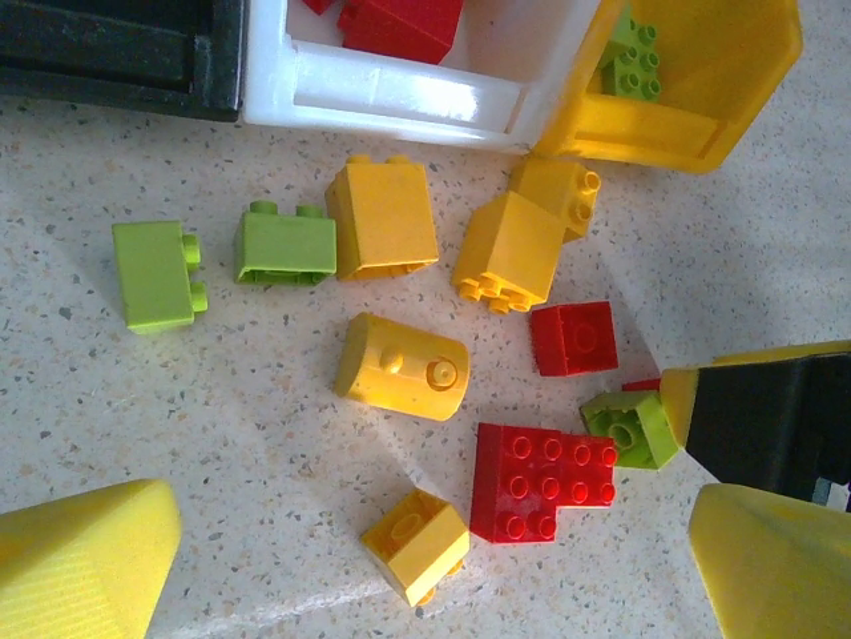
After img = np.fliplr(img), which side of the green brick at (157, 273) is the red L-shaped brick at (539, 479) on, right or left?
Left
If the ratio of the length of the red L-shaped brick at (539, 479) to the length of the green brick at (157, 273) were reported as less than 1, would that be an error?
Yes
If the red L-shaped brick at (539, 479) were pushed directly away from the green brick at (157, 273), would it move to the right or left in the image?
Right
